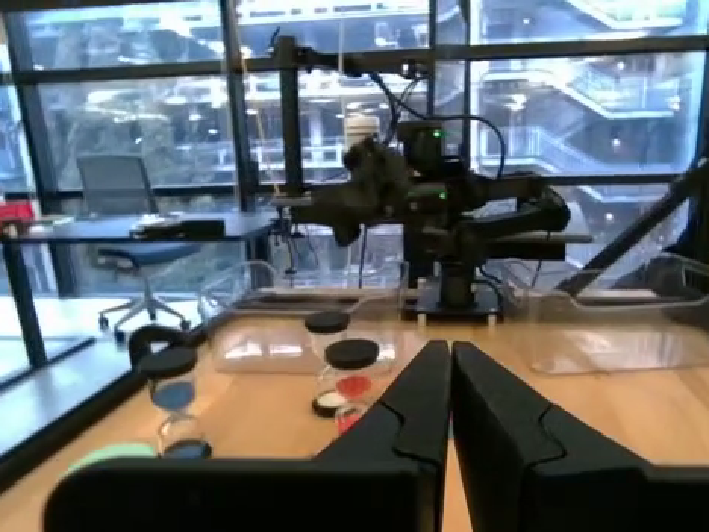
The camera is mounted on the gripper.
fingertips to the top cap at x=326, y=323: 38cm
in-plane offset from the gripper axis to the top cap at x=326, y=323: left by 8cm, down by 15cm
